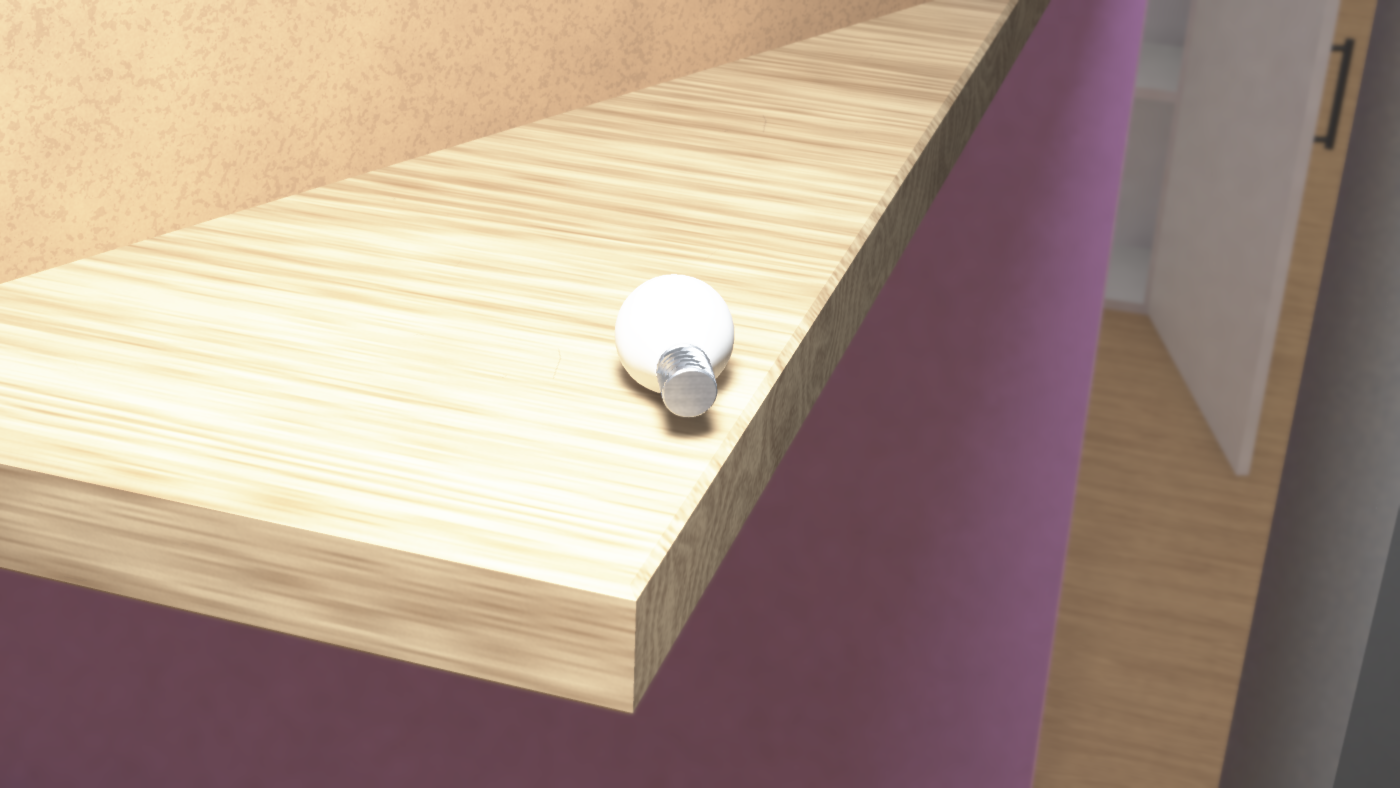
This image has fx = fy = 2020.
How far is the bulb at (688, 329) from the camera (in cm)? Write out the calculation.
Actual span ≈ 2.5 cm
Endpoints: (641, 384), (718, 295)
Span in the image = √((718 − 641)² + (384 − 295)²) = 118 px
Depth = focal length × actual span ÷ span in the image = 2020 × 2.5 ÷ 118 = 42.8 cm
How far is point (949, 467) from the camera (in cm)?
132.5
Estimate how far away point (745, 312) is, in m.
0.484
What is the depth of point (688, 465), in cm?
41.9
